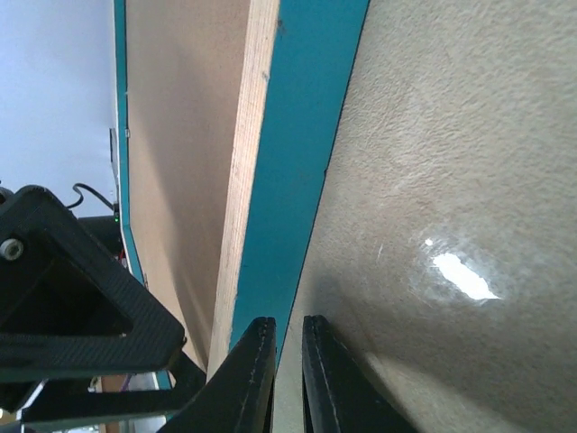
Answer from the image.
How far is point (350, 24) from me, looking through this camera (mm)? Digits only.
72
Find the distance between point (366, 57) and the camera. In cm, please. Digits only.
7.3
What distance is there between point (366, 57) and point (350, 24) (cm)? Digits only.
0.7
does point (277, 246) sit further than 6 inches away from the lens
No.
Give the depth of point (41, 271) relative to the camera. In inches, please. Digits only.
4.9
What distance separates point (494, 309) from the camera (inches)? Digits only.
2.1
